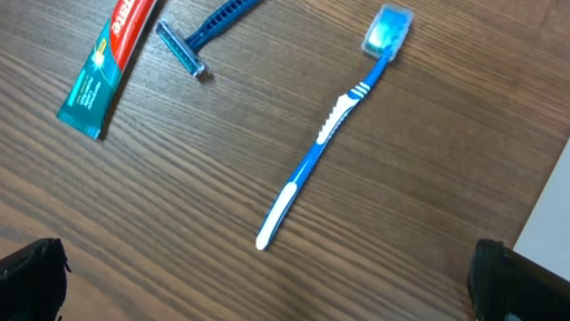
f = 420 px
1. How much higher or lower than the tool line is the toothbrush at <391, 13>, as seen by the wrist camera? Measure in centimeters.
up: 0.7
2. In a straight line, how far is the toothpaste at <83, 110> from the fingertips? Measure in centimeters. Digits only.
22.5
3. How much does the wrist need to advance for the fingertips to be even with the toothbrush at <391, 13>? Measure in centimeters. Digits only.
21.0
4. What's the lateral misalignment of the toothbrush at <391, 13> relative to the jaws? Measure in centimeters.
right: 8.2
